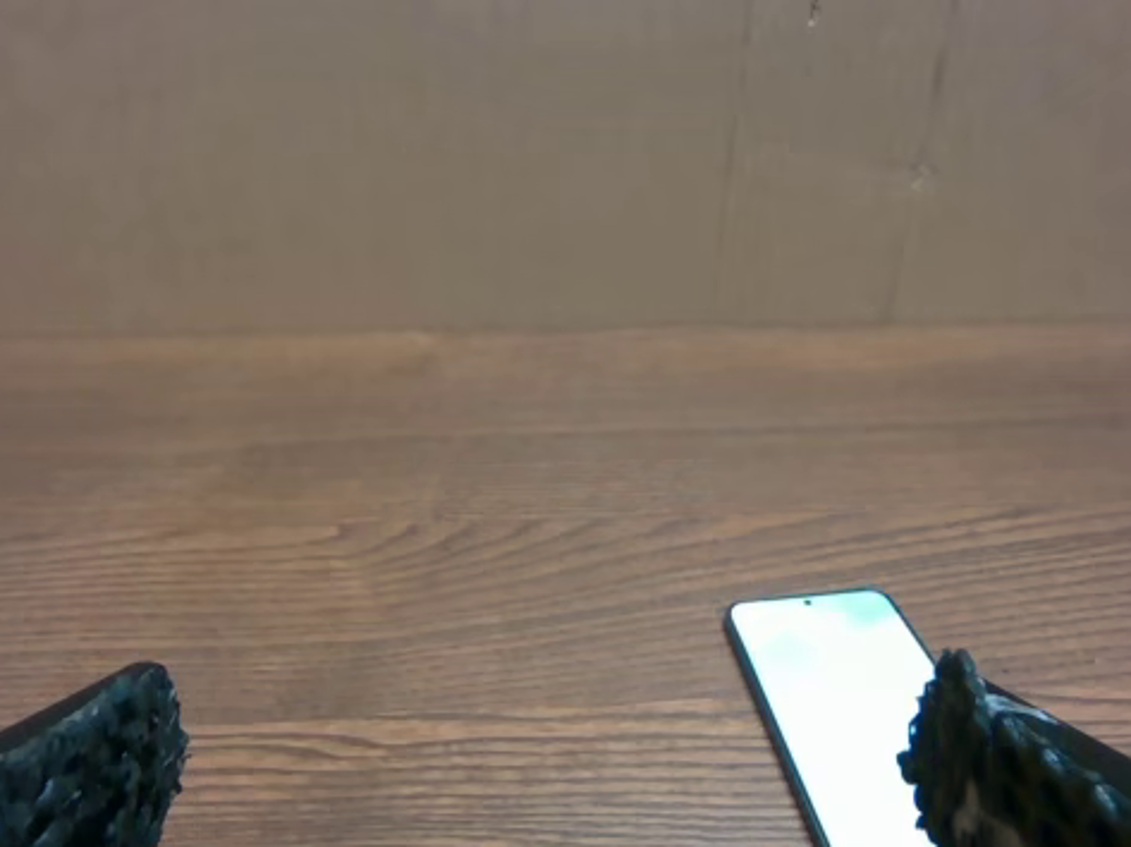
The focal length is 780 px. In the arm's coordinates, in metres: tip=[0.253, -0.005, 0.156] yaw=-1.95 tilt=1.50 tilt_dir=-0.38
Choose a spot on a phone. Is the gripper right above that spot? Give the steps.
Phone: pixel (833, 704)
Spot straight below the gripper: below the image
Offset right in the image ≈ 0.107 m
Offset up in the image ≈ 0.136 m
Image right, in the arm's axes = (cos(yaw), sin(yaw)) = (cos(-1.95), sin(-1.95)) = (-0.370, -0.929)
Image up, in the arm's axes = (-sin(yaw), cos(yaw)) = (0.929, -0.370)
Move = offset right × image right + offset up × image up = 0.107 × (-0.370, -0.929) + 0.136 × (0.929, -0.370) = (0.087, -0.150) m
New position = tip + move = (0.253, -0.005) + (0.087, -0.150) = (0.340, -0.155) m
Distance to move = √(0.087² + (-0.150)²) = 0.173 m
Lined up (within 0.02 m)? 0.173 ≥ 0.02, so no
